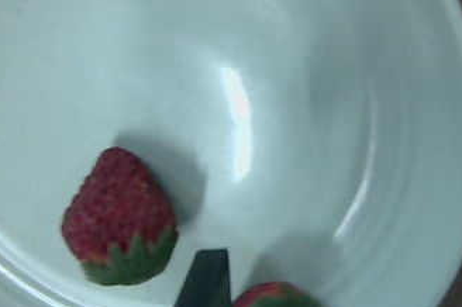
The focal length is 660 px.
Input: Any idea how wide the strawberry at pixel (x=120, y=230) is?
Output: 1.2 inches
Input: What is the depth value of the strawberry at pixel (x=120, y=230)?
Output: 7.3 inches
